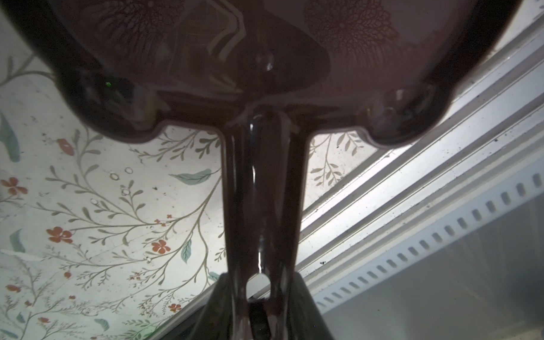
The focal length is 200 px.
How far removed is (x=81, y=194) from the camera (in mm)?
136

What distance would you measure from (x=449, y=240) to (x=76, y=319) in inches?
15.64

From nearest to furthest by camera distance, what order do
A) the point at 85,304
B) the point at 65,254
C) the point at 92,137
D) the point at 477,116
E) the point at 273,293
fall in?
the point at 273,293 → the point at 92,137 → the point at 477,116 → the point at 65,254 → the point at 85,304

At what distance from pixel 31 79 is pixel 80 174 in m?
0.056

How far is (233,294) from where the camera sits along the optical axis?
7.3cm

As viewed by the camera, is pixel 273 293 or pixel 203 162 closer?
pixel 273 293

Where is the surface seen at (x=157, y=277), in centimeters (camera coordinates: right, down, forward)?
(-11.2, 9.7, 18.8)

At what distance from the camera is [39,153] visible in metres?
0.119

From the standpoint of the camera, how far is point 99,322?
0.220 metres

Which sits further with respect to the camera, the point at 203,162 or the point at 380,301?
the point at 380,301

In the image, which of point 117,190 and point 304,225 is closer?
point 117,190

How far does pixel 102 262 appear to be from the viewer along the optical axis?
0.566ft

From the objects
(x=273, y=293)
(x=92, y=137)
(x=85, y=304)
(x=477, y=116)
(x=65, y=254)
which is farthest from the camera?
(x=85, y=304)

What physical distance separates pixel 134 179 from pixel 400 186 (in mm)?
195

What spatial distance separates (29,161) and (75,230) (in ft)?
0.194

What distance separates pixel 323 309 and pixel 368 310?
2.31 inches

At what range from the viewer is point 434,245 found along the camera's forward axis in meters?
0.199

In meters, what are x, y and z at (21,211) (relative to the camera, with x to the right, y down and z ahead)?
(-0.187, 0.029, 0.138)

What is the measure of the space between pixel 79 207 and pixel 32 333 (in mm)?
226

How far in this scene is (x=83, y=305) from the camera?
20.1 cm

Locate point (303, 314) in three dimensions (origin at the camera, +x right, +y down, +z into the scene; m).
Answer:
(0.010, 0.044, 0.066)

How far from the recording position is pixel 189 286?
0.200m

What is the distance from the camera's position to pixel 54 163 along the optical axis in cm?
12.3
